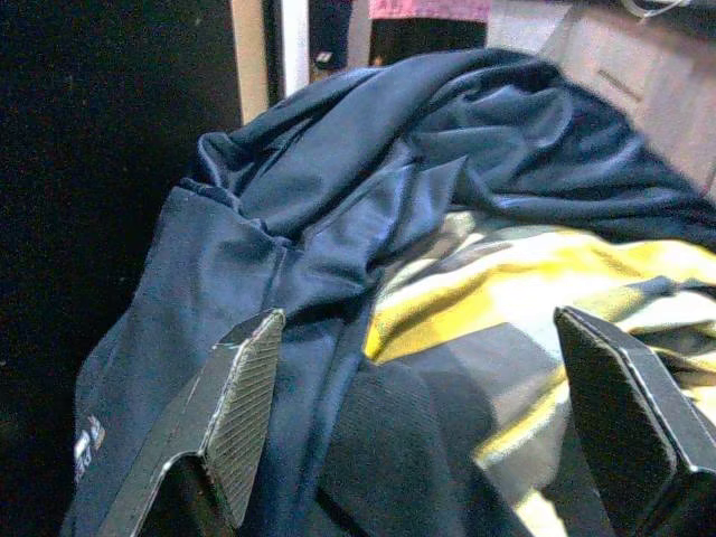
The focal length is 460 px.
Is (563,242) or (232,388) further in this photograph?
(563,242)

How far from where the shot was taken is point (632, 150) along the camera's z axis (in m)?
0.290

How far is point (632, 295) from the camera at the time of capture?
21.8 centimetres

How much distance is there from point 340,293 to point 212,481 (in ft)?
0.321

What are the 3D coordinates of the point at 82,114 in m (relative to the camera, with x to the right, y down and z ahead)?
(-0.151, -0.083, 0.246)

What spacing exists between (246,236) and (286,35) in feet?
2.987

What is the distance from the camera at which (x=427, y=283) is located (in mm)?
200

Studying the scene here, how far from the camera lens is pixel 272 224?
0.199 m

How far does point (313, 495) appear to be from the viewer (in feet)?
0.452

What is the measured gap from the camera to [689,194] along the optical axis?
278 mm

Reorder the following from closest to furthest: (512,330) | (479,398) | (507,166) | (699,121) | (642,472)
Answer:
(642,472), (479,398), (512,330), (507,166), (699,121)

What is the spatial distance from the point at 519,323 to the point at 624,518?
128 millimetres

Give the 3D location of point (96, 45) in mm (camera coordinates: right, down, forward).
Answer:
(-145, -122, 249)

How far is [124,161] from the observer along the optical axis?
286mm

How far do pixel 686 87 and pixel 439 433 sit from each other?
109.1cm

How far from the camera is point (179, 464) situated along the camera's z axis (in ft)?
0.213

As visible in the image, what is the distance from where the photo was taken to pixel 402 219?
8.20 inches

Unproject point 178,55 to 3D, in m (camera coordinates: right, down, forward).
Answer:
(-0.132, -0.154, 0.328)

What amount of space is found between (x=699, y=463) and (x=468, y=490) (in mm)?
96

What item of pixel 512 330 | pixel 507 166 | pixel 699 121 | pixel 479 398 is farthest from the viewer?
pixel 699 121

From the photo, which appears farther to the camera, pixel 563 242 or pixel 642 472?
pixel 563 242

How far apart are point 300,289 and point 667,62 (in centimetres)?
118.7

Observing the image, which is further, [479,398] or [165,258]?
[165,258]
